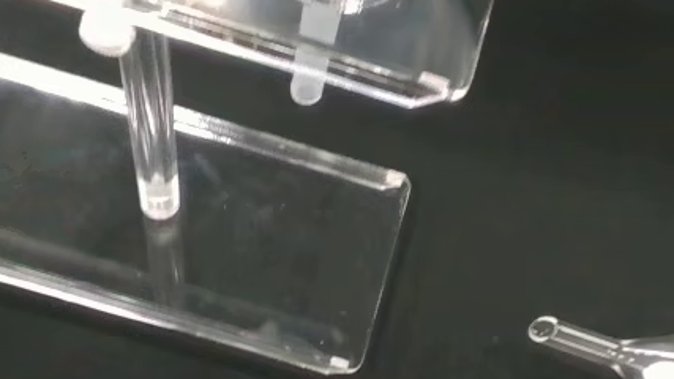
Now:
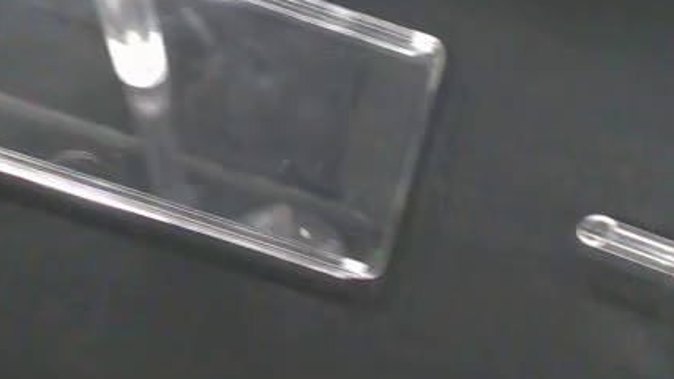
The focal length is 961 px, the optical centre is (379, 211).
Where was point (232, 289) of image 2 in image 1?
out of view
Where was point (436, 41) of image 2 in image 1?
[404, 177]
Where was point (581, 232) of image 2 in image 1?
[531, 332]
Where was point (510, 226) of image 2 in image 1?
[470, 328]
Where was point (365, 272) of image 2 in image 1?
[348, 367]
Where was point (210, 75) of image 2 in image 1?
[217, 208]
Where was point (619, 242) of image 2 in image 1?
[563, 338]
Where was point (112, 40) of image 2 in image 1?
[141, 180]
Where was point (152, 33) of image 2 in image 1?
[173, 175]
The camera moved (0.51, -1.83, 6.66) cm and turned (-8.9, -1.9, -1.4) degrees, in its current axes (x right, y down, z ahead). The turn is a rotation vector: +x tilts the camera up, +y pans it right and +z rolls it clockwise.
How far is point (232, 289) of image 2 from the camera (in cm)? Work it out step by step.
Same point in image 1: out of view, so can't triangulate
Depth ≈ 31.9 cm
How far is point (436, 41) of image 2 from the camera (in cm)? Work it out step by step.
Same point in image 1: (404, 177)
Lens distortion: small
Corrected for the turn = (404, 177) rotated by (8.9, 1.9, 1.4) degrees = (439, 26)
Shift in y = 26 - 41 = -15 px
Pixels from centre = 26 - 211 = -185 px
Depth = (focal length · move down - pixels from centre · move ahead) / shift = (961 · (-1.83) - (-185) · 6.66) / (-15) = (-1758.63 - (-1232.1)) / (-15) = -526.53 / (-15) = 35.1 cm
